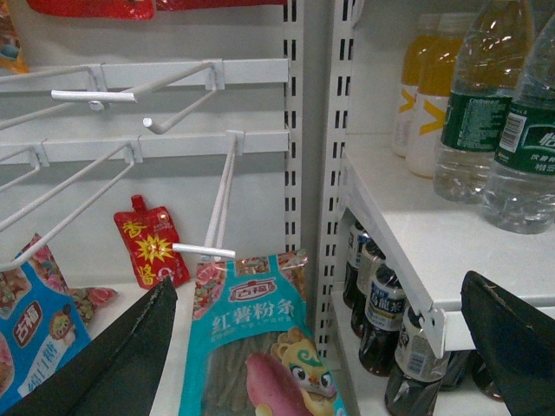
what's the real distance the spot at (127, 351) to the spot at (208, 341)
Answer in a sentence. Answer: The 3D distance between the spot at (127, 351) and the spot at (208, 341) comes to 44.8 cm.
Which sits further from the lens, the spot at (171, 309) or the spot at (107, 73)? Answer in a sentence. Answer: Of the spot at (107, 73) and the spot at (171, 309), the one sitting further away is the spot at (107, 73).
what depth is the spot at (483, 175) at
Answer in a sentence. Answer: The spot at (483, 175) appears at a camera distance of 36.4 cm.
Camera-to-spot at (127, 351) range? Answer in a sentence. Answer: The distance between the lens and the spot at (127, 351) is 7.3 cm.
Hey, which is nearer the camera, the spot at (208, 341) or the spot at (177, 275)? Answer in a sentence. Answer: Of the spot at (208, 341) and the spot at (177, 275), the camera is closer to the spot at (208, 341).
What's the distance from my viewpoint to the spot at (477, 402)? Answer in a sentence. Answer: From where the picture was taken, the spot at (477, 402) is about 48.6 cm away.
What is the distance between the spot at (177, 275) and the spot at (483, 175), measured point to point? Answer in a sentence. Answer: The spot at (483, 175) lies at a distance from the spot at (177, 275) of about 49.3 cm.
